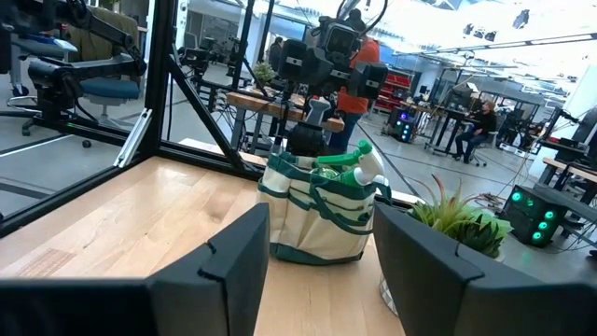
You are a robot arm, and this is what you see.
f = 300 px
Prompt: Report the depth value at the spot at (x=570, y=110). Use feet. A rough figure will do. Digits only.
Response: 13

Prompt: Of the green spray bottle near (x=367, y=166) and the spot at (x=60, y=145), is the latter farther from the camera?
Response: yes

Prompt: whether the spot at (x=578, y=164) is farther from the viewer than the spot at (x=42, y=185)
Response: yes

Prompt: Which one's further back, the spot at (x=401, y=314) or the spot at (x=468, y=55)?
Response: spot at (x=468, y=55)

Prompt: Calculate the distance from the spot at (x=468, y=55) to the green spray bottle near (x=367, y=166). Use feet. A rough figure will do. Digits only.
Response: 19

